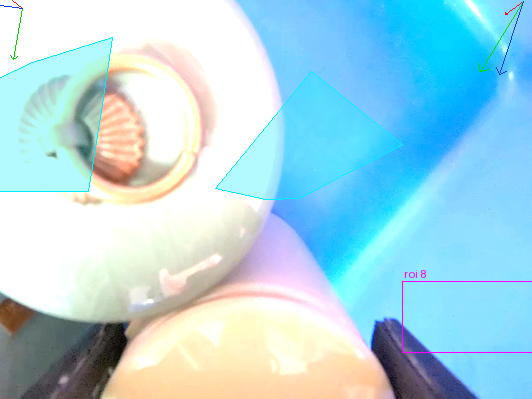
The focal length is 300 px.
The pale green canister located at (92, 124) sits 5 cm from the camera.
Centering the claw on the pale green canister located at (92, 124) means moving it 3 cm left and 7 cm up.
